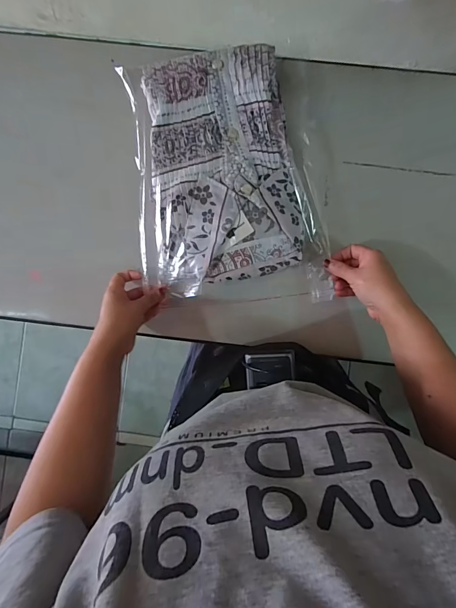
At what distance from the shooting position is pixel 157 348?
4.154 feet

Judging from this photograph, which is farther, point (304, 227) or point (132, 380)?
point (132, 380)

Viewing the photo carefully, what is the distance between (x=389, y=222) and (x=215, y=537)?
48.1cm

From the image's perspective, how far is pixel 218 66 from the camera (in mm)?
473

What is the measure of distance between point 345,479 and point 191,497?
0.102 m

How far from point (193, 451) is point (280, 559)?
9.2 cm

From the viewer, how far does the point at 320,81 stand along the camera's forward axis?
1.624ft

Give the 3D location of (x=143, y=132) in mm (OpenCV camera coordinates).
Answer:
(-121, -252, 497)

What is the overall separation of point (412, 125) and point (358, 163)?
0.315 feet

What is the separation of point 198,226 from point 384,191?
0.292 meters

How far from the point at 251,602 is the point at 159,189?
17.98 inches

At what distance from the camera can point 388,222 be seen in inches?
20.51

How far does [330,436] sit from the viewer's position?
0.874ft

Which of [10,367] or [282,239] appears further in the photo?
[10,367]

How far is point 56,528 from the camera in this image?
304 millimetres

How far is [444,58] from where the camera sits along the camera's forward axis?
1055mm

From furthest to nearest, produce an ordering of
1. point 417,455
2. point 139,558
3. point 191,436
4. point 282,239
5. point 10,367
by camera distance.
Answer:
1. point 10,367
2. point 282,239
3. point 191,436
4. point 417,455
5. point 139,558

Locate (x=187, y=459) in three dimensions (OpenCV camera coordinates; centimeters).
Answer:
(-2.8, 11.1, 25.9)

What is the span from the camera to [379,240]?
0.525 metres

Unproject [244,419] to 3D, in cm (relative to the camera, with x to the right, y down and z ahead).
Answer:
(1.5, 9.8, 30.4)

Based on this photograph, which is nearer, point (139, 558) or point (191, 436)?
point (139, 558)

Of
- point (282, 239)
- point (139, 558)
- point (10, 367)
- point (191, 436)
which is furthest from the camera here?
point (10, 367)

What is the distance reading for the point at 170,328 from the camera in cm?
53.3
